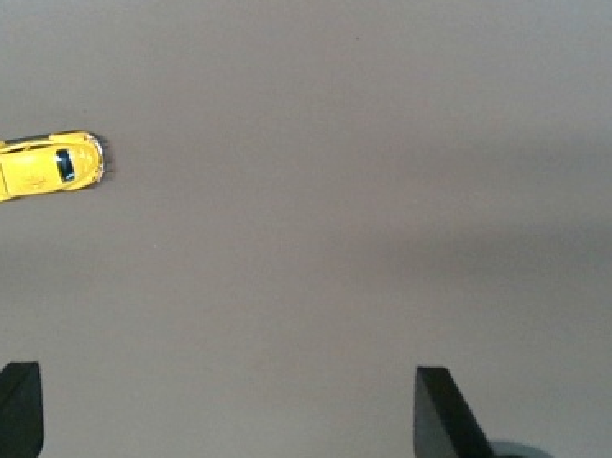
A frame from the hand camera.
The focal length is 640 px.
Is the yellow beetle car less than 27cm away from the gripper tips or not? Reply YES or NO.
NO

